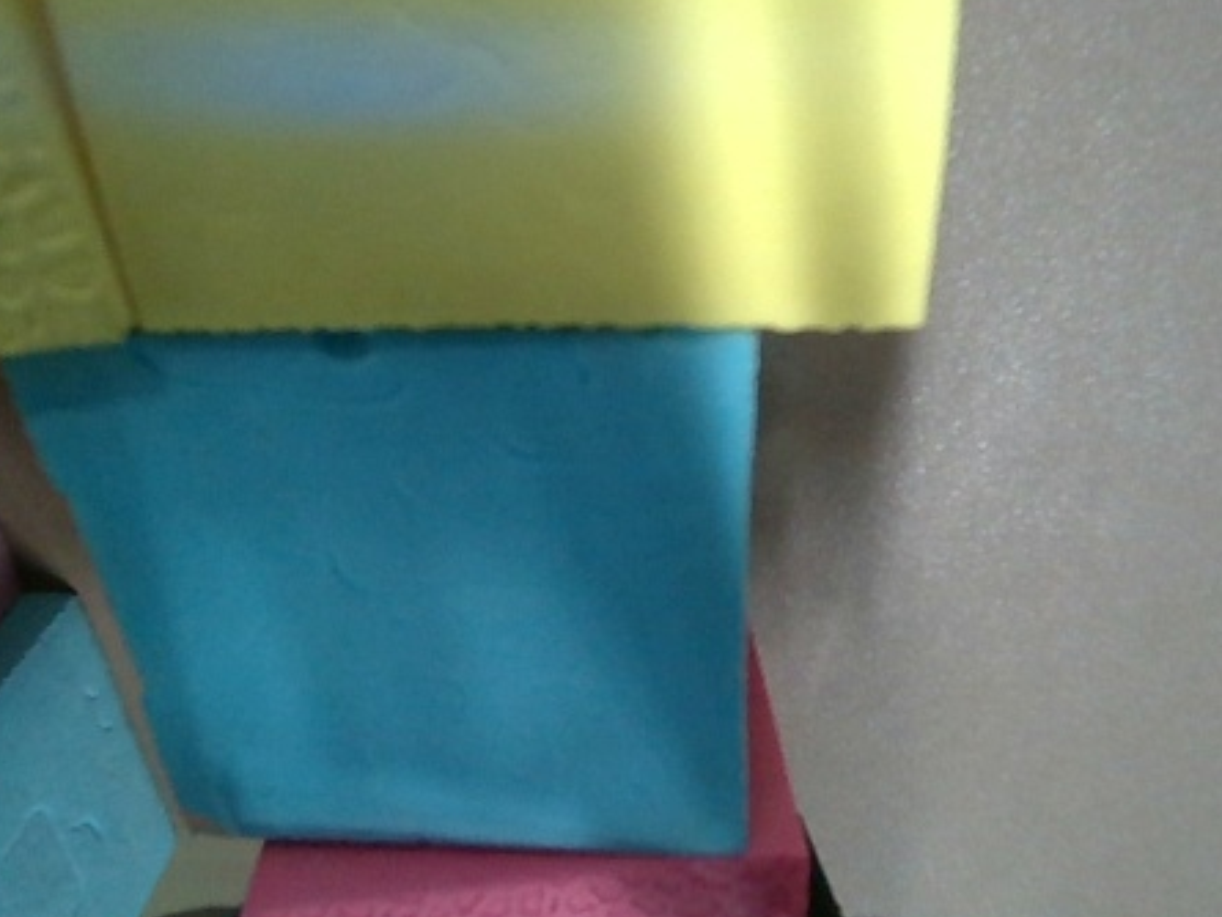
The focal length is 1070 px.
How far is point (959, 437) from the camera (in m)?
0.14
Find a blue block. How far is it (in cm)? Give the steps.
Position in the image: (427, 572)
Endpoints: (108, 593), (742, 593)
Size in the image = 742 − 108 = 634 px
Actual size ≈ 5.8 cm
Depth = focal length × actual size / size in the image = 1070 × 5.8 / 634 = 9.8 cm
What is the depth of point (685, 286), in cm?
7.6
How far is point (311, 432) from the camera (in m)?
0.09
